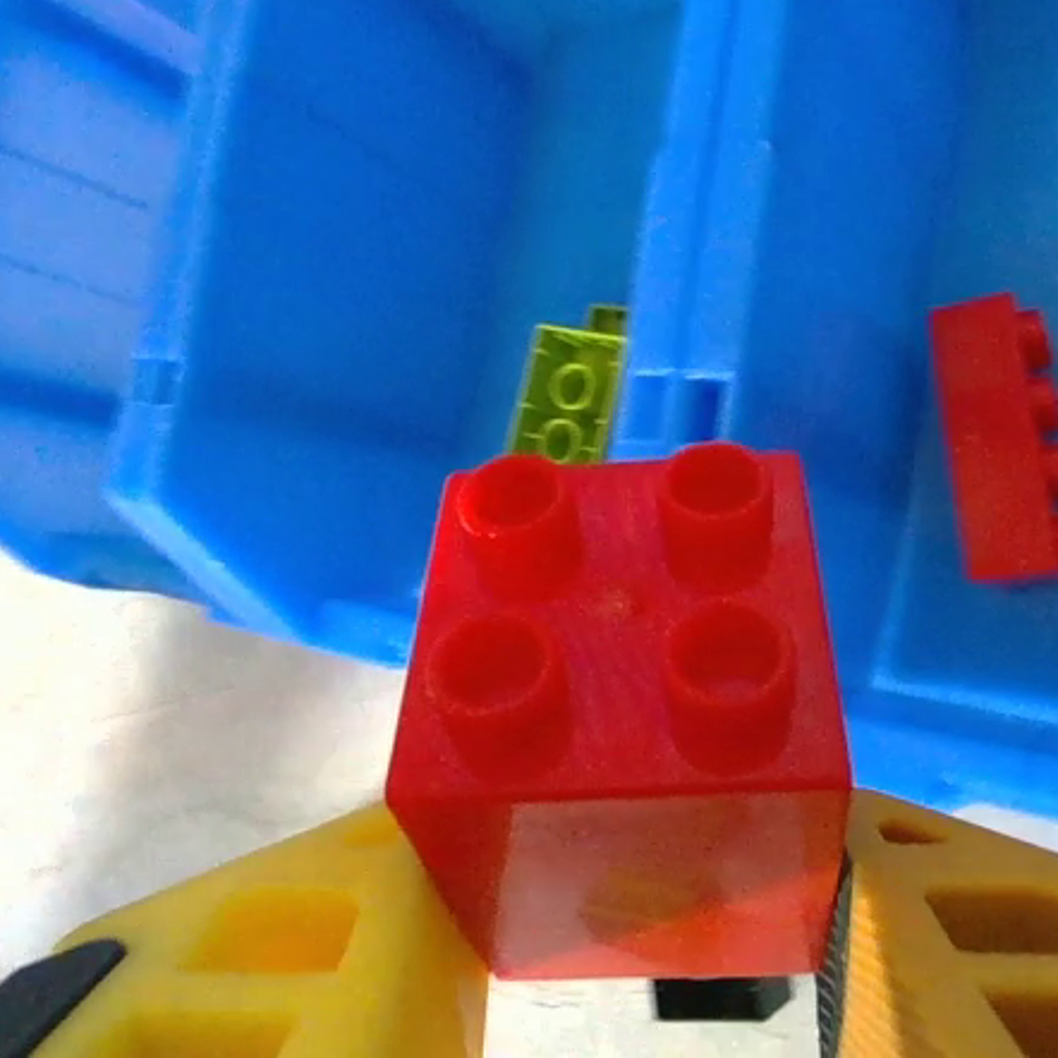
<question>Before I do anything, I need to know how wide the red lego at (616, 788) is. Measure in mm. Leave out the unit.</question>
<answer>33</answer>
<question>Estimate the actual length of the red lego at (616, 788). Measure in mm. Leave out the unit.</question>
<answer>48</answer>
